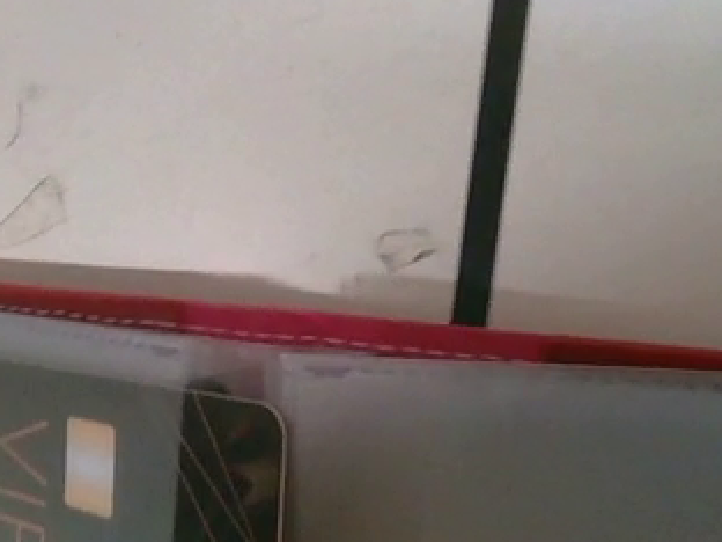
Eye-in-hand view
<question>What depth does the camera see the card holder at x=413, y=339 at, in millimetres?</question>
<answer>95 mm from the camera.</answer>
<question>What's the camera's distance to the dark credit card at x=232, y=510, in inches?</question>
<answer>3.9 in, roughly.</answer>
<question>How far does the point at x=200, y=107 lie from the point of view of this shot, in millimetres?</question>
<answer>It's about 112 mm away.</answer>
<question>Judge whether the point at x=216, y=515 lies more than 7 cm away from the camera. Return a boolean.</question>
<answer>true</answer>
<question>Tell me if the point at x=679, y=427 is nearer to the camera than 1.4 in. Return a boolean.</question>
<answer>false</answer>
